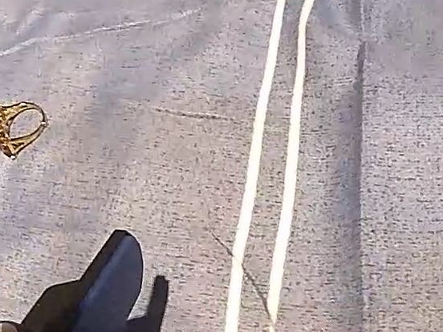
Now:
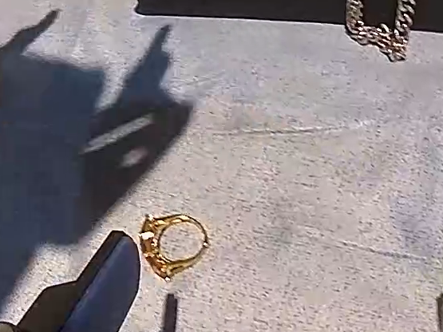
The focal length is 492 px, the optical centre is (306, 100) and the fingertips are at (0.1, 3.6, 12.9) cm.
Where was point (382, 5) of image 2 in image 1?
out of view
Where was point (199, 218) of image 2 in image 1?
[41, 104]
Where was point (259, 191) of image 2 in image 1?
[93, 78]
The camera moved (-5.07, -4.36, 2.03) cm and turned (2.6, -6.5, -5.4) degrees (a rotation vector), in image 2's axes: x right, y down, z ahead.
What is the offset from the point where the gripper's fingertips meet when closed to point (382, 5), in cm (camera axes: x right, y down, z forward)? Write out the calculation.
Match in image 1: out of view, so can't triangulate
Depth ≈ 23.4 cm
Right of the camera = (x − centre x) × depth ÷ focal length = (382 − 306) × 23.4 ÷ 492 = 3.6 cm
Down from the camera = (y − centre y) × depth ÷ focal length = (5 − 100) × 23.4 ÷ 492 = -4.5 cm
Offset = (right, down, depth) − fingertips = (3.6, -4.5, 23.4) − (0.1, 3.6, 12.9) = (3.5, -8.1, 10.5) cm
Between the fingers? no
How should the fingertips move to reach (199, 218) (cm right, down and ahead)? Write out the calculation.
Match in image 1: (41, 104)
Lens distortion: significant, but it mostly cancels in the depth
With the camera's turn undone = (41, 104) rotated by (-2.6, 6.5, 5.4) degrees = (109, 104)
Shift in y = 104 − 218 = -114 px
Pixels from centre = 104 − 100 = 4 px
Depth = (focal length × move down − pixels from centre × move ahead) ÷ shift = (492 × (-4.36) − 4 × 2.03) ÷ (-114) = (-2145.12 − 8.12) ÷ (-114) = -2153.24 ÷ (-114) = 18.9 cm
Right of the camera ≈ -4.2 cm
Down from the camera ≈ 4.7 cm
Offset = (right, down, depth) − fingertips = (-4.2, 4.7, 18.9) − (0.1, 3.6, 12.9) = (-4.3, 1.1, 6.0) cm
Between the fingers? no
